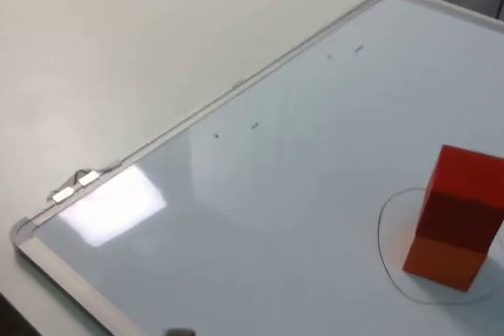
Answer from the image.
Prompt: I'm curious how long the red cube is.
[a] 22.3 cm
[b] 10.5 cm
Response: b

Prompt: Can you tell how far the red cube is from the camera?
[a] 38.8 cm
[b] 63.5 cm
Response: a

